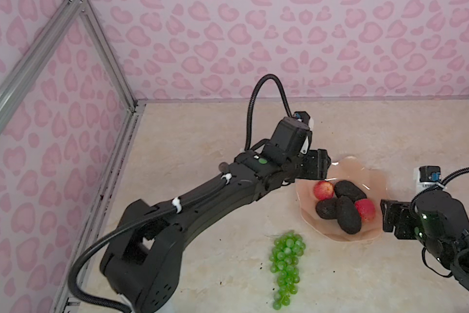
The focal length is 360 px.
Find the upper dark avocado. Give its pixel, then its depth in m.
(326, 208), 0.916 m
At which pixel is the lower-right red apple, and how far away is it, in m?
(367, 210), 0.900 m
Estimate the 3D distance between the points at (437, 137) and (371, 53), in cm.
33.3
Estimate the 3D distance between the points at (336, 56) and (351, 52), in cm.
4.7
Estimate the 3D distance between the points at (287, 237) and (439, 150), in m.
0.547
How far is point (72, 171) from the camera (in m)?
0.961
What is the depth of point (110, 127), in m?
1.160
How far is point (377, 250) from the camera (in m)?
0.902
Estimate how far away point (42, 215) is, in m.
0.845
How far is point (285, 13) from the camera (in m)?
1.027
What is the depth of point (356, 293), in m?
0.837
